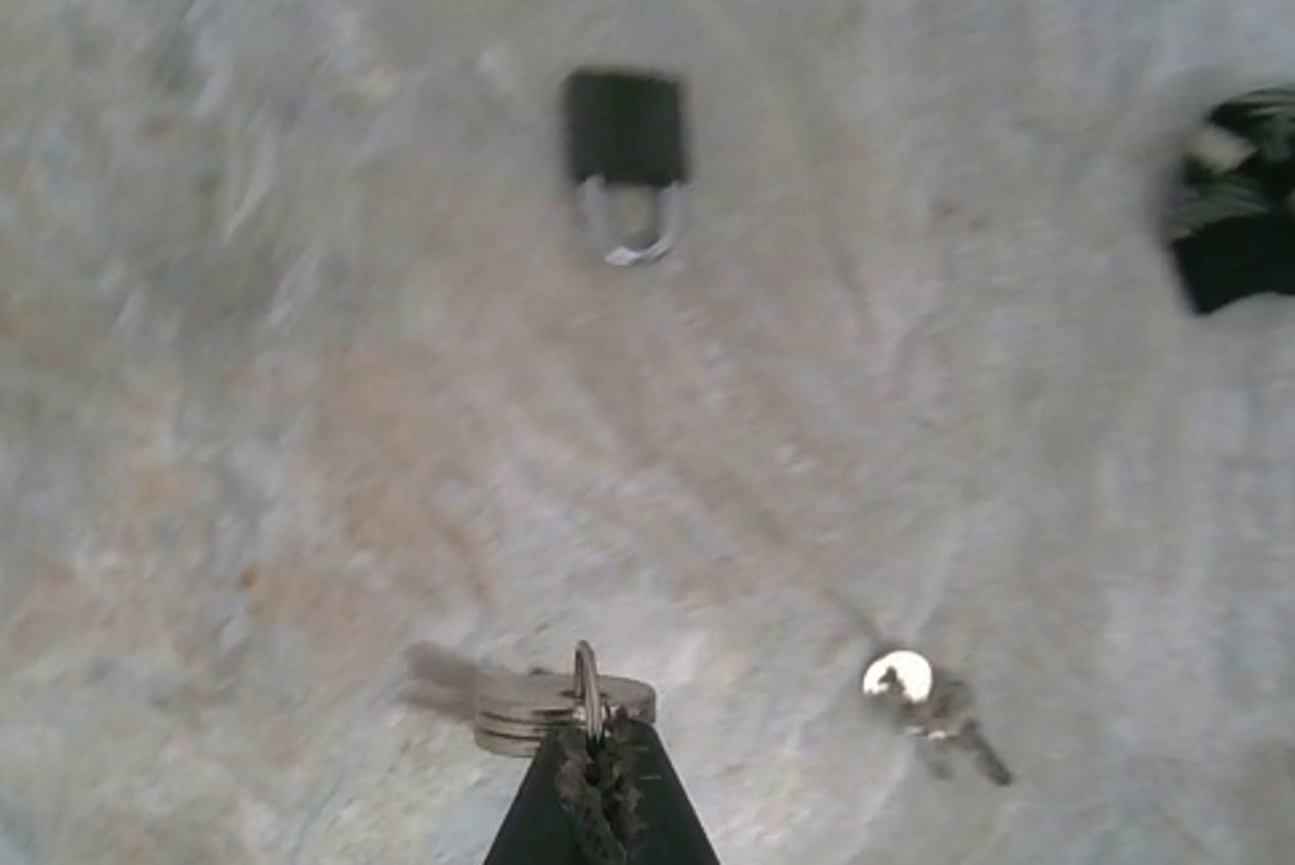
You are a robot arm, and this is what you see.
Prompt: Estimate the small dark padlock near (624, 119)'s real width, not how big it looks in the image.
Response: 0.032 m

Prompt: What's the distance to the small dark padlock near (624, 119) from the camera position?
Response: 0.271 m

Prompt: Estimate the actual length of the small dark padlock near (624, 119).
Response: 0.050 m

